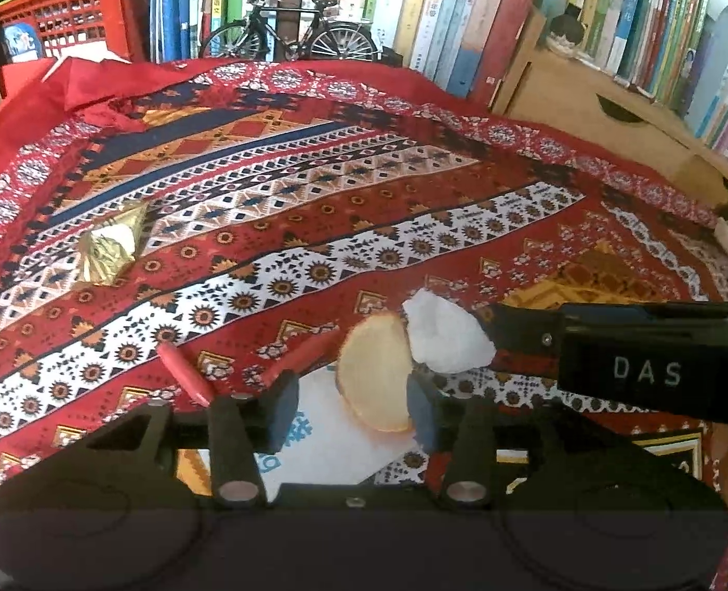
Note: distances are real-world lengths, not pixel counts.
The direct distance between the point at column 60, row 174 and the point at column 356, row 124 works out to 252 mm.
The direct distance between the point at column 516, row 135 and the point at column 254, row 166 works out to 250 mm.
The z-distance from the camera to the point at column 60, row 174 is 222 mm.
From the lens, the point at column 356, row 124 is about 310 mm away.
The camera sees the point at column 159, row 151 at a depth of 259 mm.
The distance separating the point at column 180, row 84 and the point at column 665, row 205 is roughly 550 mm.
The estimated depth of the point at column 516, row 135 from the camera is 339 mm.
